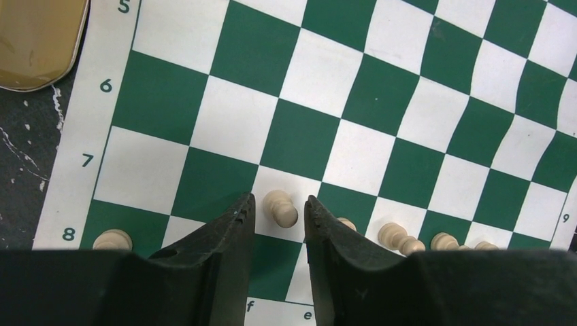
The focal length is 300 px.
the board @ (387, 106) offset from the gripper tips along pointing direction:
0.052m
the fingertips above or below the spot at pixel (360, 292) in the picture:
Above
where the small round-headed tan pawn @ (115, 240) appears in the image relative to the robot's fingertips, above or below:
Below
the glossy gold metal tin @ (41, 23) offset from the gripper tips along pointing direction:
0.026m
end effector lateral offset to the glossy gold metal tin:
Left 0.086m
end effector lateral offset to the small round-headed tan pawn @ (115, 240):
Left 0.078m
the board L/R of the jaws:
Right
